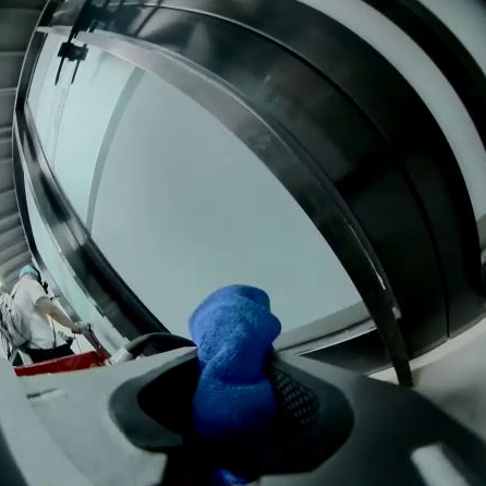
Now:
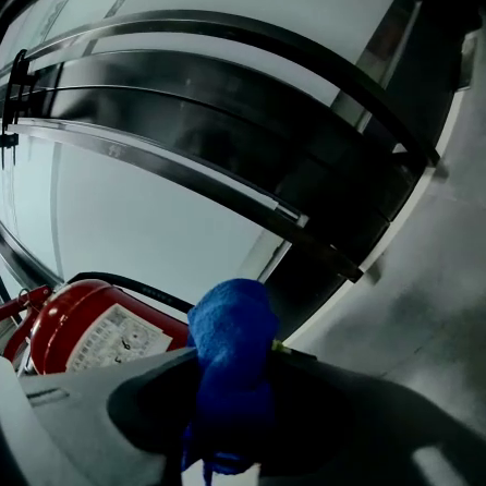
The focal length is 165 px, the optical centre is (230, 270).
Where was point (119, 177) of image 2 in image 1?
[215, 157]
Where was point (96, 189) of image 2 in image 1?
[172, 156]
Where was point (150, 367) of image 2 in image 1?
on the gripper
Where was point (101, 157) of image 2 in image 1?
[198, 117]
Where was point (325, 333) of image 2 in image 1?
hidden
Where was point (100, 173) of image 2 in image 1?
[187, 139]
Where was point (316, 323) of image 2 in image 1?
hidden
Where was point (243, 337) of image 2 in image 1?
on the gripper
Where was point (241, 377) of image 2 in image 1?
on the gripper
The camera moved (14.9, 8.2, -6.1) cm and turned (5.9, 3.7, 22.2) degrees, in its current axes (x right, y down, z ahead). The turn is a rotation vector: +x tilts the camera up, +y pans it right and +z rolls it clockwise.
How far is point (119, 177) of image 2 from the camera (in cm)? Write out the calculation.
Same point in image 1: (215, 157)
Lens distortion: too large to triangulate
Estimated depth ≈ 29.6 cm
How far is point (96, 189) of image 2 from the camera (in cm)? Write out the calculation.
Same point in image 1: (172, 156)
Lens distortion: too large to triangulate
Estimated depth ≈ 31.5 cm
